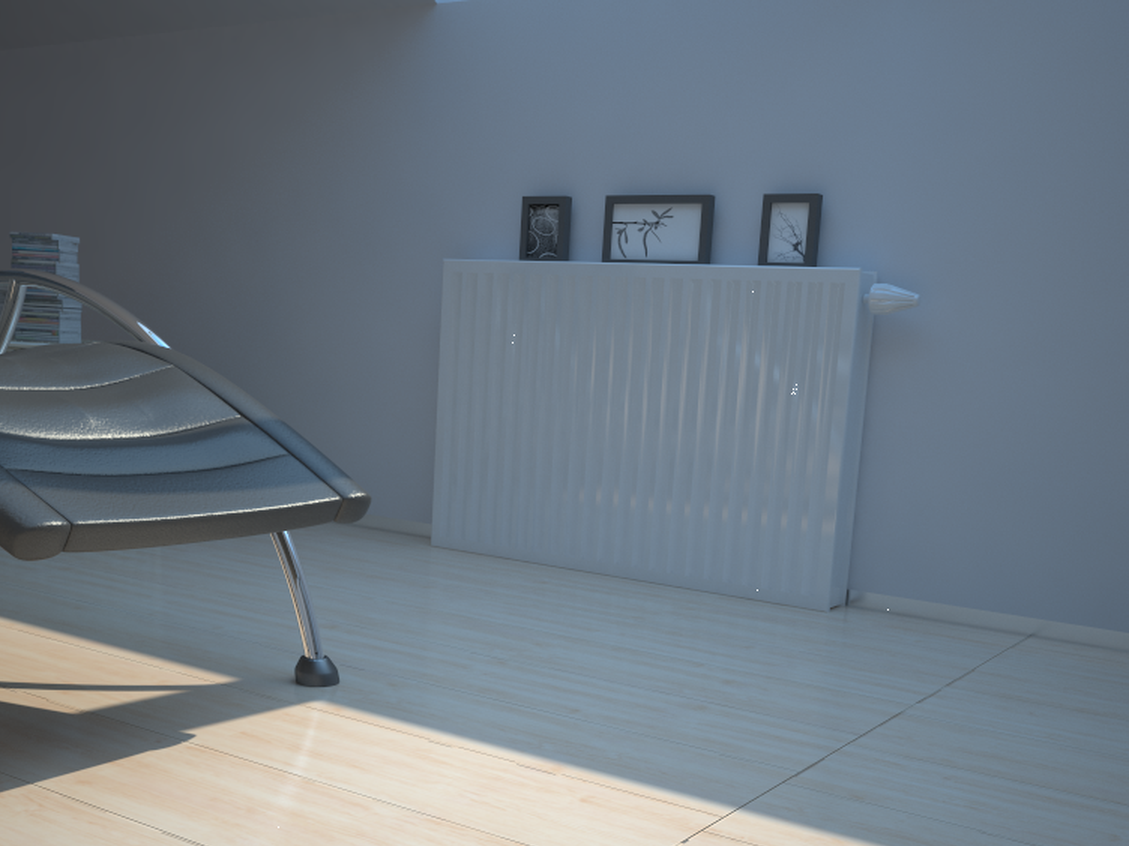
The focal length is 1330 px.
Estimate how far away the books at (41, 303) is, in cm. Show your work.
Edges: (45, 233), (48, 343)
Physical size ≈ 30.4 cm
Size in pixels = sqrt((48 - 45)^2 + (343 - 233)^2) = 110 px
Distance = focal length * physical size / size in pixels = 1330 * 30.4 / 110 = 367.6 cm
